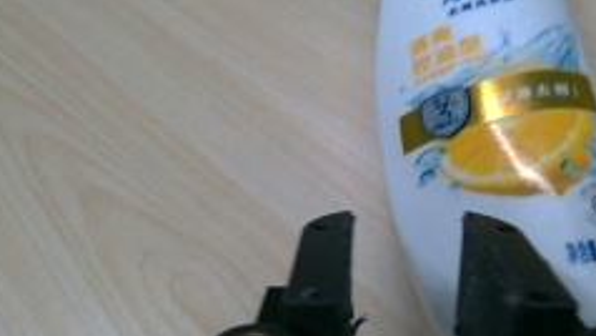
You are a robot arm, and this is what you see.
I'm trying to tell which is farther from the camera, point (36, 269) or point (13, 121). Answer: Point (13, 121)
point (539, 109) vs point (3, 277), which is further away Answer: Point (3, 277)
I need to know if point (414, 116) is closer than 20 cm to the camera. Answer: Yep
What's the depth to point (18, 289)? Answer: 18.0 cm
how far is point (18, 289) from point (36, 269) in real life Answer: 0.8 cm
So how far away from us is point (256, 121) in this picture? Answer: 19.7 cm
Next, the distance between point (3, 277) and point (539, 109). Answer: 17.2 cm
